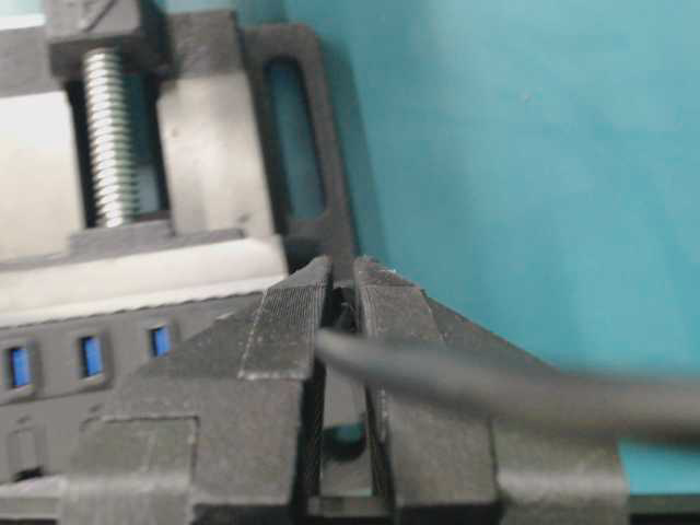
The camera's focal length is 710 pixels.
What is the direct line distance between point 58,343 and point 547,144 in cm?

20.8

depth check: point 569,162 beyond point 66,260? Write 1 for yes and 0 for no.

1

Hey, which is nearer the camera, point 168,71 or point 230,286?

point 230,286

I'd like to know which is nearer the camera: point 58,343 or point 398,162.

point 58,343

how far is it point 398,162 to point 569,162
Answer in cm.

7.4

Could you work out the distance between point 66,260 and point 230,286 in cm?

5.1

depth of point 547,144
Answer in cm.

30.3

